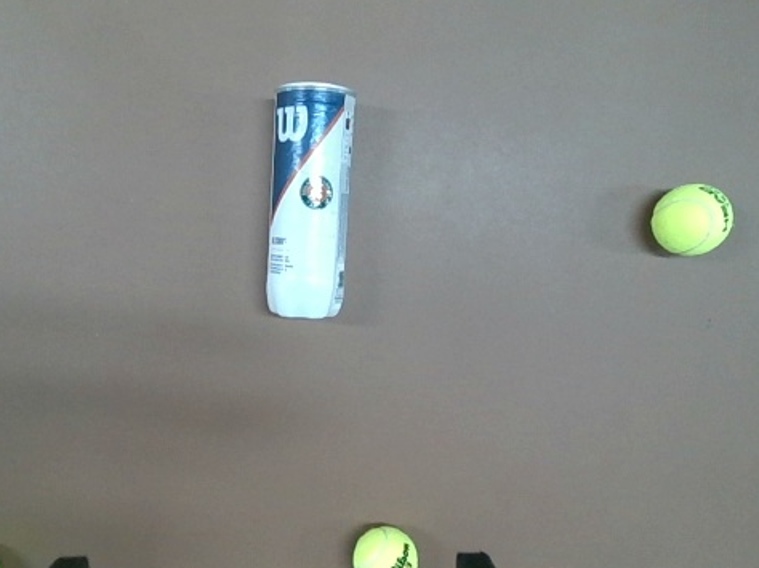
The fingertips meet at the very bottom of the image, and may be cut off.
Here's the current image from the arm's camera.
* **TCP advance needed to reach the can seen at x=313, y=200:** 0.414 metres
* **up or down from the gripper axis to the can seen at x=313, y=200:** Up
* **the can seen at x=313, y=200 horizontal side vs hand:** Right
